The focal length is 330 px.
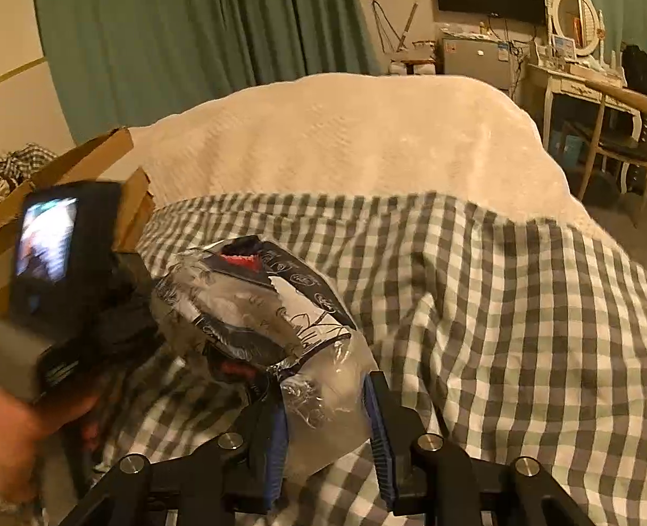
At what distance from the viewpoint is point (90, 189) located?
120mm

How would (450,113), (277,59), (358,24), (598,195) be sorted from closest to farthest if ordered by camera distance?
(450,113) → (598,195) → (358,24) → (277,59)

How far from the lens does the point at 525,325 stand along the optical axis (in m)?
0.174

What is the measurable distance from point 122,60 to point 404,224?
5.695 ft

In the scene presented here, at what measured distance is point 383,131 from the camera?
0.442m

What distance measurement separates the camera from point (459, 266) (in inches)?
8.34

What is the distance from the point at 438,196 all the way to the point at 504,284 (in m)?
0.093

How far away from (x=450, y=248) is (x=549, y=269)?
2.89 inches

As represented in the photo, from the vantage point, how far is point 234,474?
64 mm

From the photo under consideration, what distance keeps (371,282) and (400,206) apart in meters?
0.087

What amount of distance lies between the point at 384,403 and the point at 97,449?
220 mm

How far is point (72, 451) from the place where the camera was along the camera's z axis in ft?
0.410

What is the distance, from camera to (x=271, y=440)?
0.250 ft

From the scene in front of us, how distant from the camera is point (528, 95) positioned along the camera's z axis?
1658 millimetres

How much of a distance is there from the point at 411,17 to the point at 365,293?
7.672 ft

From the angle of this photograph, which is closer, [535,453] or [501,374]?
[535,453]

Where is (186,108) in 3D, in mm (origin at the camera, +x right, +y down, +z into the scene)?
(-832, -962, 1728)

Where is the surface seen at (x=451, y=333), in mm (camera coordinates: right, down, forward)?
(78, 42, 186)

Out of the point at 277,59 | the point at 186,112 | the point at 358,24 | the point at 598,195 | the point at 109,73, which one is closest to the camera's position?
the point at 186,112

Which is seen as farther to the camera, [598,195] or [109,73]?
[598,195]

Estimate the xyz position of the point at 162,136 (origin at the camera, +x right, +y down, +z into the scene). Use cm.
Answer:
(-33.7, -27.3, 59.7)

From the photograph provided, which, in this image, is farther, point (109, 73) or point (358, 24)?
point (358, 24)

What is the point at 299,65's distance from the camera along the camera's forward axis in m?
2.186
